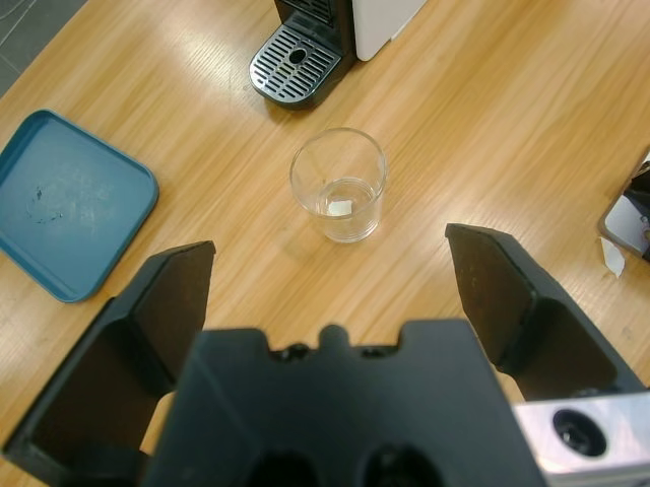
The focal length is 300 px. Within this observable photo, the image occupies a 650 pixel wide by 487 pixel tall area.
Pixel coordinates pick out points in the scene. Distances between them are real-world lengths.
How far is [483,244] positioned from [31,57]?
241.8 cm

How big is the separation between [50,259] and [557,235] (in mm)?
527

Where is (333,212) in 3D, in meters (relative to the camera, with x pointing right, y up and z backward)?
(0.002, 0.050, -0.299)

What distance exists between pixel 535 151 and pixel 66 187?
512 millimetres

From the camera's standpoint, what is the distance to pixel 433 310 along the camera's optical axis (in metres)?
0.27

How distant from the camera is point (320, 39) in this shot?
30.1 cm

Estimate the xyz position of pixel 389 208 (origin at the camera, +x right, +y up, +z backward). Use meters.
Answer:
(0.056, 0.053, -0.294)

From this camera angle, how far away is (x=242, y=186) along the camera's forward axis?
0.32 m

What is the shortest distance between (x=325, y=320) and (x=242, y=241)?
11.8 centimetres

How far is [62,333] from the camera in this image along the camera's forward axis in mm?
322

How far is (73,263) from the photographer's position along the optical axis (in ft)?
1.09

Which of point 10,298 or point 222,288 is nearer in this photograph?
point 222,288

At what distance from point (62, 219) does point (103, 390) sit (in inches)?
15.34

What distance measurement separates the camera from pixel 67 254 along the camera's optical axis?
0.34 m

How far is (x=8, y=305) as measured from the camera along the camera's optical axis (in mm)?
339

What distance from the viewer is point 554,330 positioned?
0.07 m

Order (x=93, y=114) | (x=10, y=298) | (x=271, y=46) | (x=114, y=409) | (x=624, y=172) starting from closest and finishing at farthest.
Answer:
(x=114, y=409)
(x=624, y=172)
(x=271, y=46)
(x=10, y=298)
(x=93, y=114)

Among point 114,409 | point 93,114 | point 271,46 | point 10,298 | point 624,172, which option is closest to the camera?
point 114,409

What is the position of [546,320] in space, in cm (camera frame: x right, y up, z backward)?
(5.3, -1.4, -7.4)

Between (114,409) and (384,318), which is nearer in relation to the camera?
(114,409)

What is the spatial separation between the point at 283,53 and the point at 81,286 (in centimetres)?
33.0

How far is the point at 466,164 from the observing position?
0.955 feet

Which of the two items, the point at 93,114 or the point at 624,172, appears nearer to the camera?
the point at 624,172
